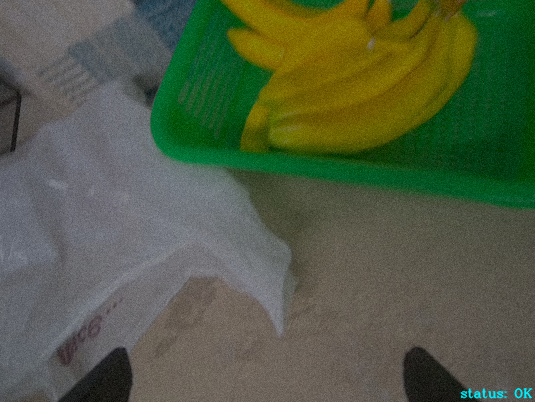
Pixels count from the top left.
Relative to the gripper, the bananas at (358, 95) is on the right.
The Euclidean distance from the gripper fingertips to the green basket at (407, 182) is 159 millimeters.
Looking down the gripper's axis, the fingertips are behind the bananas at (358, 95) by 228 millimeters.
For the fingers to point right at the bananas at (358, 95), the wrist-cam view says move up.
